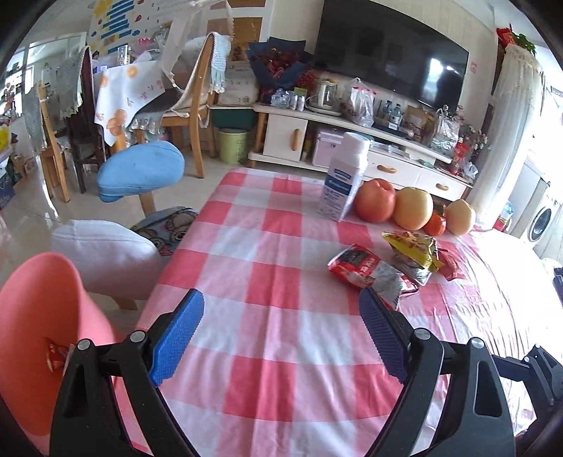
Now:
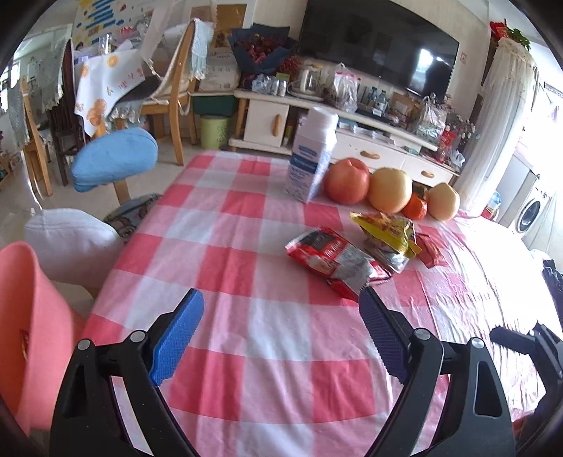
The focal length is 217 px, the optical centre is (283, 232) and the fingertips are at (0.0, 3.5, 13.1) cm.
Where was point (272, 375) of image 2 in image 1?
[320, 378]
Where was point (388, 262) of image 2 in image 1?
[413, 276]
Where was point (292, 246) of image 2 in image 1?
[332, 263]
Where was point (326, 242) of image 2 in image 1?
[362, 259]
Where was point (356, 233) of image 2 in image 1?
[385, 250]
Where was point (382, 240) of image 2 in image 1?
[409, 256]
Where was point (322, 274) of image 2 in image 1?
[360, 288]
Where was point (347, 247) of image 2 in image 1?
[380, 263]
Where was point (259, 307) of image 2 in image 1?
[306, 318]
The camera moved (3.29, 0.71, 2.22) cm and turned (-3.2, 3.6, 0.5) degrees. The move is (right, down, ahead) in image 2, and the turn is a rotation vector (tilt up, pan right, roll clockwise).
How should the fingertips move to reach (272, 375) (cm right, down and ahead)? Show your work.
Same point in image 1: (320, 378)
Lens distortion: too large to triangulate
Depth ≈ 14.5 cm
Right of the camera ≈ -0.9 cm
Down from the camera ≈ 11.3 cm
Offset = (right, down, depth) − fingertips = (-0.9, 11.3, 14.5) − (0.0, 3.5, 13.1) = (-0.9, 7.8, 1.4) cm
Would the fingertips close on that exact spot? no
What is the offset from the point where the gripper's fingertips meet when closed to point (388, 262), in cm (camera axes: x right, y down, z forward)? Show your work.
Same point in image 1: (413, 276)
Lens distortion: too large to triangulate
Depth ≈ 24.7 cm
Right of the camera ≈ 13.1 cm
Down from the camera ≈ 3.7 cm
Offset = (right, down, depth) − fingertips = (13.1, 3.7, 24.7) − (0.0, 3.5, 13.1) = (13.1, 0.2, 11.6) cm
Would the fingertips close on that exact spot? no
